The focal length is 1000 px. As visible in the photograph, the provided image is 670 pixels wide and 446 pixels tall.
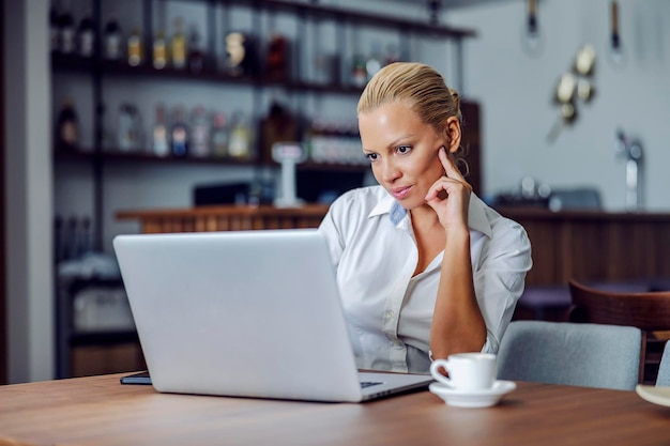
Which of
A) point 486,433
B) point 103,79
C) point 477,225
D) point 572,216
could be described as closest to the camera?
point 486,433

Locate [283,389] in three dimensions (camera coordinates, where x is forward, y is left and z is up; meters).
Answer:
(1.38, 0.07, -0.23)

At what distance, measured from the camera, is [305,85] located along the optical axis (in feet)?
21.7

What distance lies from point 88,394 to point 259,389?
29cm

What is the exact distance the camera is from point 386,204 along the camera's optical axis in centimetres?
204

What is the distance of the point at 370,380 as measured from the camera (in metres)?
1.53

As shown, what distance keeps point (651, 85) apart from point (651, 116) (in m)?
0.21

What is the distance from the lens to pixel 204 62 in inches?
249

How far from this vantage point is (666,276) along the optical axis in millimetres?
5383

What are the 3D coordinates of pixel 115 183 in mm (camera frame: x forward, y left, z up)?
(5891, 1290, 232)

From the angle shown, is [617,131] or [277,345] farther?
[617,131]

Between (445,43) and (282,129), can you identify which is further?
(445,43)

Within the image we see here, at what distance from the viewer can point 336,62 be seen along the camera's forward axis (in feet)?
22.9

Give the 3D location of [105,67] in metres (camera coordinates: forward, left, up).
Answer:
(5.69, 1.30, 0.88)

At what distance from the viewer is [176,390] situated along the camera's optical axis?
150cm

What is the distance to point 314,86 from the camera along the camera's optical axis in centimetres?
668

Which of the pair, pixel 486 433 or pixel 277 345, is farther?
pixel 277 345

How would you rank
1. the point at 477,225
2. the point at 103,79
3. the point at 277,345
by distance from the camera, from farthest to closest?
the point at 103,79 > the point at 477,225 > the point at 277,345

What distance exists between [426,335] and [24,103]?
3734 mm

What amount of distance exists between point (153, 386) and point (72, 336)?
147 inches

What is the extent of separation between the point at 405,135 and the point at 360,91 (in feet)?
17.1

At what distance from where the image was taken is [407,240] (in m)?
2.01

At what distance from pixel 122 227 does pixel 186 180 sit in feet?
1.90
